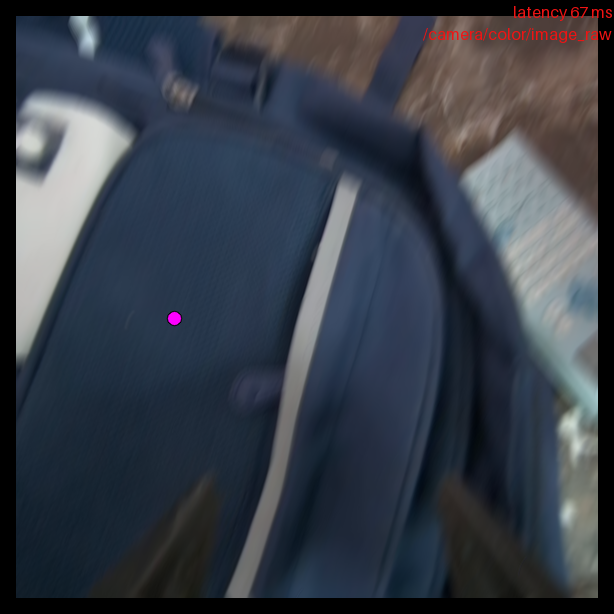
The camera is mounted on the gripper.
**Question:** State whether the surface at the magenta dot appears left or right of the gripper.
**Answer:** left

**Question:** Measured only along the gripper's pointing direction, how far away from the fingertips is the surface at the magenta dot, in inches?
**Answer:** 2.3

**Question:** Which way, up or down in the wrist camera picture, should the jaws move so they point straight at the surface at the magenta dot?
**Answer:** up

